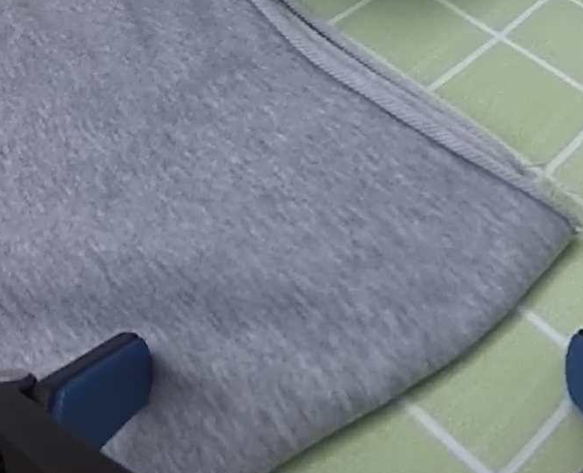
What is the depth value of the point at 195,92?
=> 7.9 inches.
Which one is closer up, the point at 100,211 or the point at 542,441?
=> The point at 542,441.
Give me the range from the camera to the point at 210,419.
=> 5.6 inches.
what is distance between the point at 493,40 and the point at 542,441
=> 5.3 inches.
